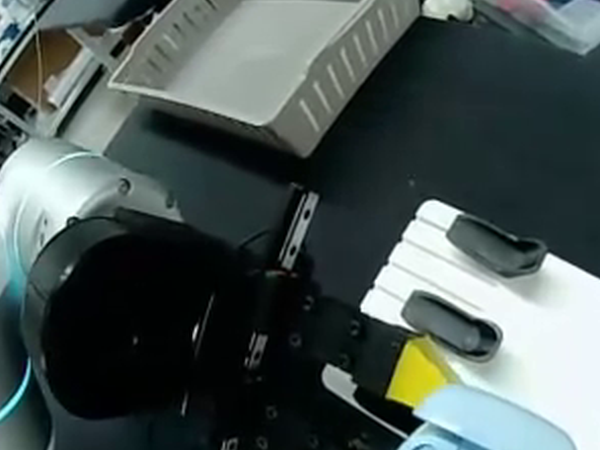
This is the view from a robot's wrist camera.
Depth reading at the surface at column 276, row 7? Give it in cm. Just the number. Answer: 55.3
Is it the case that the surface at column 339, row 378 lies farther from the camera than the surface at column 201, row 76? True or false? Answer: false
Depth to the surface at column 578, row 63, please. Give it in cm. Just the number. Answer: 31.5
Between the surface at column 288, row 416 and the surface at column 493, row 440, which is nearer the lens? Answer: surface at column 493, row 440
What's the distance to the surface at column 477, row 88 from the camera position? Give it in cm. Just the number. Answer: 34.9
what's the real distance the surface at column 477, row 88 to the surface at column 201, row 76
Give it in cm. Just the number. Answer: 36.6
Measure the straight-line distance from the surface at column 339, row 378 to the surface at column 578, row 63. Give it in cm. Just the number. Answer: 34.7
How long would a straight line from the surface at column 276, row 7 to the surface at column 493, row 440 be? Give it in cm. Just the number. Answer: 59.7
